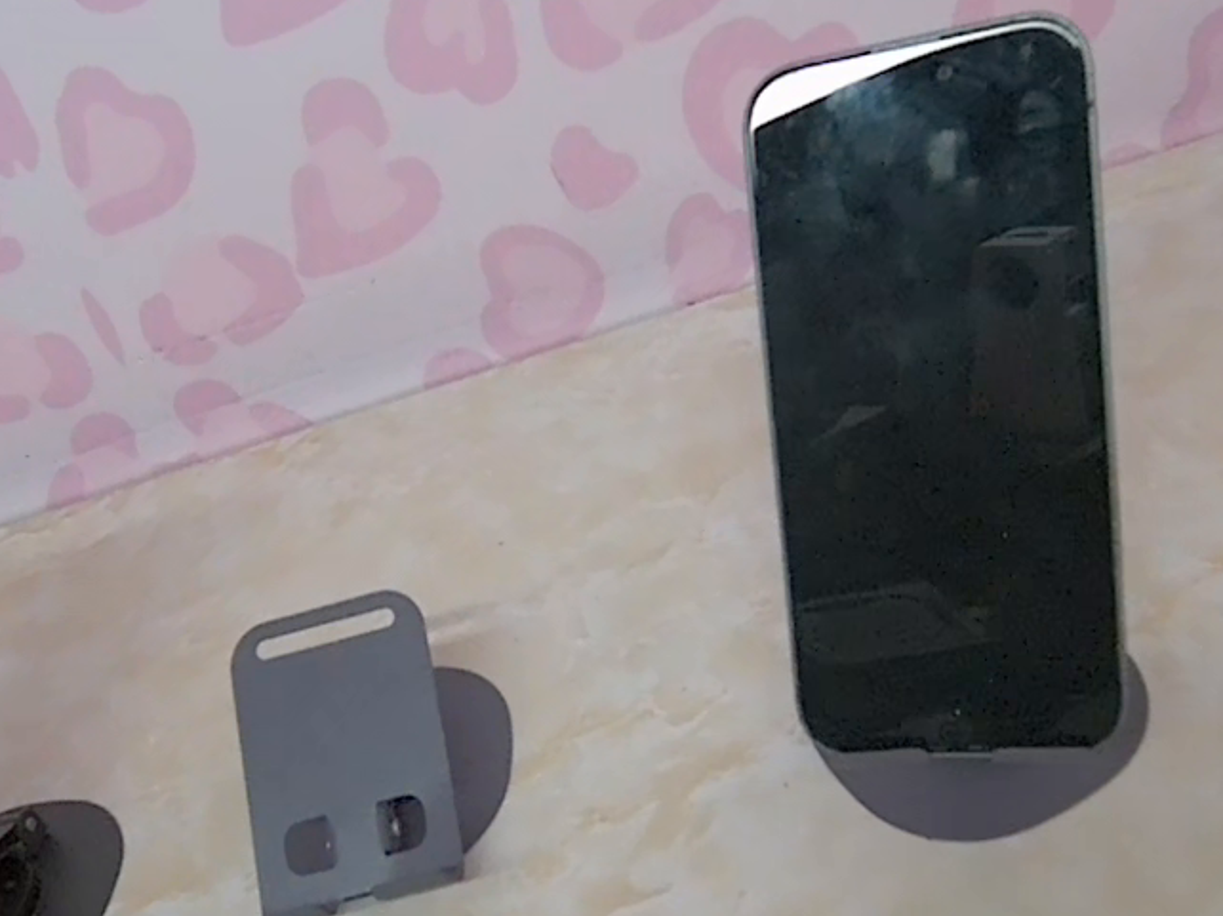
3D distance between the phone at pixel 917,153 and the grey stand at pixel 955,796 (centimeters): 15.0
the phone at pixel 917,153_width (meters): 0.069
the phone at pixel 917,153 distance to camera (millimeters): 271
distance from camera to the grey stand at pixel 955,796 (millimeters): 325
